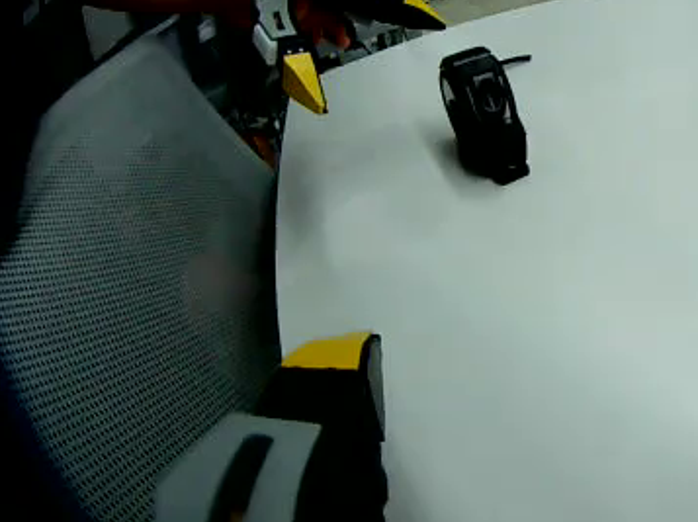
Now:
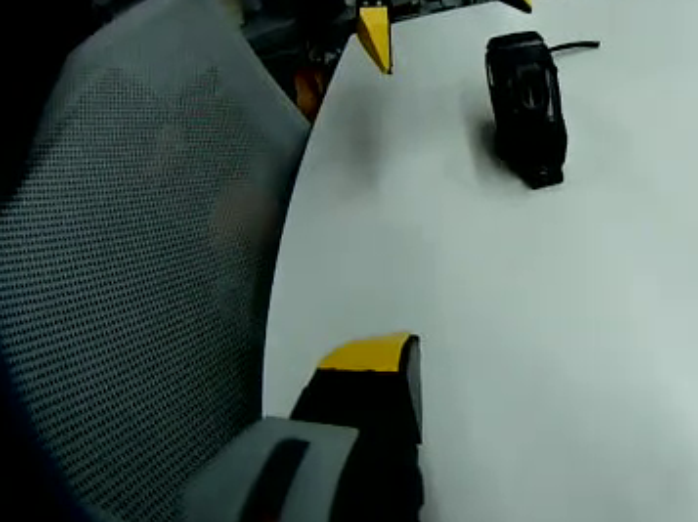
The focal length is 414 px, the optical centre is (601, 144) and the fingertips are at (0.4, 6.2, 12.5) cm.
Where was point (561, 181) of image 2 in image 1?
[528, 174]
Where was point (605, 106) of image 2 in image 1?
[549, 108]
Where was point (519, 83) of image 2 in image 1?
[477, 91]
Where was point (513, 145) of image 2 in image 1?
[476, 151]
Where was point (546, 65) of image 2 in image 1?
[498, 73]
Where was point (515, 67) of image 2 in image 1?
[471, 78]
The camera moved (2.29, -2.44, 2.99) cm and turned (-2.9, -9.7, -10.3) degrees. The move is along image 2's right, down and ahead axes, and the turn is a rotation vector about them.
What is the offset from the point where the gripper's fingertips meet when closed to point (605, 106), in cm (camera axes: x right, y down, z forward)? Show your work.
Match in image 1: (549, 108)
Lens distortion: small
Without the rotation = (549, 108) rotated by (2.9, 9.7, 10.3) degrees = (628, 85)
Disparity in x = 628 − 605 = 23 px
Pixels from centre = 628 − 601 = 27 px
Depth = (focal length × move right − pixels from centre × move ahead) ÷ disparity = (414 × 2.29 − 27 × 2.99) ÷ 23 = (948.06 − 80.73) ÷ 23 = 867.33 ÷ 23 = 37.7 cm
Right of the camera = (x − centre x) × depth ÷ focal length = (605 − 601) × 37.7 ÷ 414 = 0.4 cm
Down from the camera = (y − centre y) × depth ÷ focal length = (106 − 144) × 37.7 ÷ 414 = -3.5 cm
Offset = (right, down, depth) − fingertips = (0.4, -3.5, 37.7) − (0.4, 6.2, 12.5) = (0.0, -9.7, 25.2) cm
Would closing now pinch that exact spot? no
